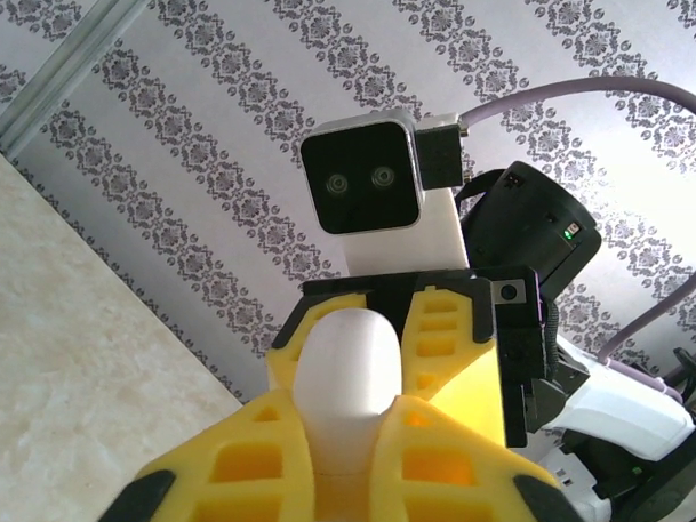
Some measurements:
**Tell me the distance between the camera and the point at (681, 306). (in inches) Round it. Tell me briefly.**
About 28 in.

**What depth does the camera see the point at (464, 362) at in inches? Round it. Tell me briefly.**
Depth: 5 in.

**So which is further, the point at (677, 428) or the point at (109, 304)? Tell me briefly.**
The point at (109, 304) is further away.

